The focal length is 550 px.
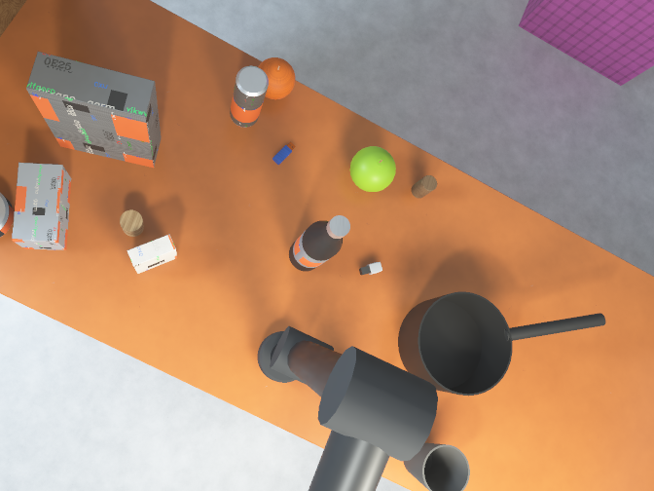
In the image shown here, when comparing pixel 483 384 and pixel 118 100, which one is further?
pixel 483 384

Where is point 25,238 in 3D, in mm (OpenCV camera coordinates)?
(-452, -11, 812)

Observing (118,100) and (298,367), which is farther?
(118,100)

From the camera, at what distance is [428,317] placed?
1.022m

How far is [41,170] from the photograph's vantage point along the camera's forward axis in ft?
2.742

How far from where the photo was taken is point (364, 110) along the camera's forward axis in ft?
6.513

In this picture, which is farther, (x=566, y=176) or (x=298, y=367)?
(x=566, y=176)

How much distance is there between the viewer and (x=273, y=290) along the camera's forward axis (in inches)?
37.96

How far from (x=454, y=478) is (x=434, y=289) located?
1.061 ft

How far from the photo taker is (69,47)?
0.956 meters

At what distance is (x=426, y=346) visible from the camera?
101.0 cm

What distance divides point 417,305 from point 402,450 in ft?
2.008

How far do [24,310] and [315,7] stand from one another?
1.419 m

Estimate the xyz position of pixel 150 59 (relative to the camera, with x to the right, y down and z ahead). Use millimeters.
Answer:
(-319, -335, 988)

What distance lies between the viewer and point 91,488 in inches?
60.78

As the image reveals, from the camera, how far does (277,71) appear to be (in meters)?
0.971

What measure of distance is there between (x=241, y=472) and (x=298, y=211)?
3.300ft
